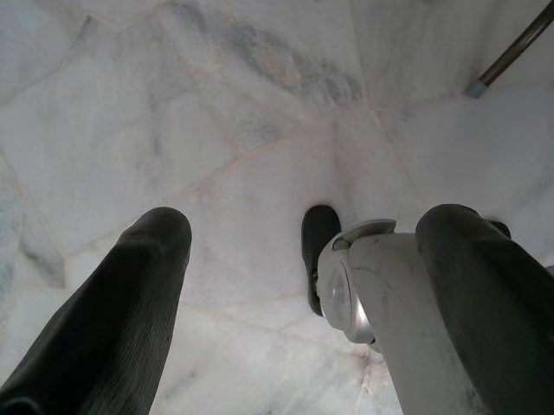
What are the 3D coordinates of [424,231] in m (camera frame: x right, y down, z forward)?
(0.042, 0.007, 0.101)

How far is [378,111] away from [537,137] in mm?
270

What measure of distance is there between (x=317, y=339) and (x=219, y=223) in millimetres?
264

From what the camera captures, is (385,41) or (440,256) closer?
(440,256)

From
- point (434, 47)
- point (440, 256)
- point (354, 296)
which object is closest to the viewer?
point (440, 256)

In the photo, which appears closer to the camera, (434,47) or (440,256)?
(440,256)

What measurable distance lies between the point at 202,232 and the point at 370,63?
40.8 cm

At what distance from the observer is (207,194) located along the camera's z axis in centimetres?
60.7

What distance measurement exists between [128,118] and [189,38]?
17.4cm

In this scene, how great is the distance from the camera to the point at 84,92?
60.9cm

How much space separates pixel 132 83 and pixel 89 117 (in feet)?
0.316

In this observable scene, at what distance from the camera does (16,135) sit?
0.617m

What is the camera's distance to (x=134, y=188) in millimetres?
613

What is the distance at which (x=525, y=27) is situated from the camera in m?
0.575

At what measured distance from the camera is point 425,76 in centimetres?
58.6

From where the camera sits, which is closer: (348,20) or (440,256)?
(440,256)

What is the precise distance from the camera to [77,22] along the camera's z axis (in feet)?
1.979

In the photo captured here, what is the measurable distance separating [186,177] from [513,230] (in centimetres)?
57.1

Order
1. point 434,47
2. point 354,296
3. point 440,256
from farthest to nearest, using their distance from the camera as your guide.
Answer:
point 434,47 > point 354,296 > point 440,256

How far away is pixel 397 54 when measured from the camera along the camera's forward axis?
0.586m

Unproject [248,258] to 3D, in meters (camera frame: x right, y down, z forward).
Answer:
(-0.054, 0.089, 0.609)

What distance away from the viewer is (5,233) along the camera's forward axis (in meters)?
0.625

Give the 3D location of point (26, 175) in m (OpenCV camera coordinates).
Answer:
(-0.453, -0.055, 0.620)
